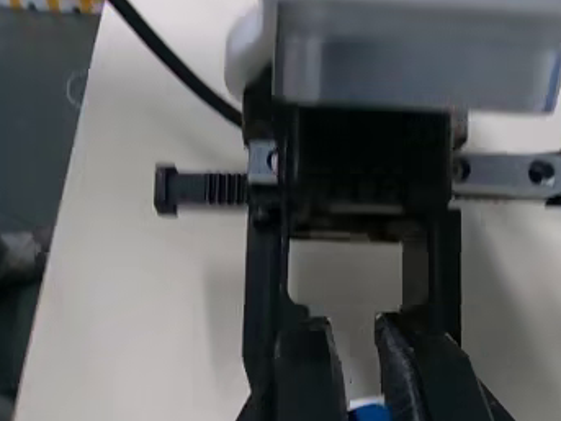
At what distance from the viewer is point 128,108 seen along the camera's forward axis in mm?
270

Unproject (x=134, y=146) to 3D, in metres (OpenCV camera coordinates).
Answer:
(-0.056, -0.024, 0.255)

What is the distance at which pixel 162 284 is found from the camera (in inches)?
8.20

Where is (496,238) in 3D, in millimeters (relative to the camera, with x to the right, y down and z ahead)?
(74, 10, 221)

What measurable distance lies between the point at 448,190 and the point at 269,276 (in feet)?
0.135

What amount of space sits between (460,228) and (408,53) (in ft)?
0.200

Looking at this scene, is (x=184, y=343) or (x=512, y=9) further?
(x=184, y=343)

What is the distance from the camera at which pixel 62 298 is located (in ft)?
0.669

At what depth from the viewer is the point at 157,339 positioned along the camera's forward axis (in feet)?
0.636

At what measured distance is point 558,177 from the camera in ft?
0.469

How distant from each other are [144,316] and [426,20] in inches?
5.61

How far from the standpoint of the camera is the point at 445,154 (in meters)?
0.133

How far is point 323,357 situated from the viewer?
0.079 m

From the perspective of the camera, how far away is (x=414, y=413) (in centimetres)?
6.9

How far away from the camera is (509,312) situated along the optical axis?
20.1cm

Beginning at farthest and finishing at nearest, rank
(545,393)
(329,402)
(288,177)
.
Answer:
(545,393) > (288,177) > (329,402)

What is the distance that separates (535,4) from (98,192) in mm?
185

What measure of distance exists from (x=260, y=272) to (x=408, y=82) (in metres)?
0.059

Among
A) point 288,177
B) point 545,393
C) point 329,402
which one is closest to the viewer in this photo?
point 329,402

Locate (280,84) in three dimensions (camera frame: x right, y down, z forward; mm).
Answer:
(0, -18, 95)

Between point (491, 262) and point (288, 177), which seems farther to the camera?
point (491, 262)

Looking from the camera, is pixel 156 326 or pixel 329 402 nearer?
pixel 329 402

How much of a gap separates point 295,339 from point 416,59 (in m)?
0.041
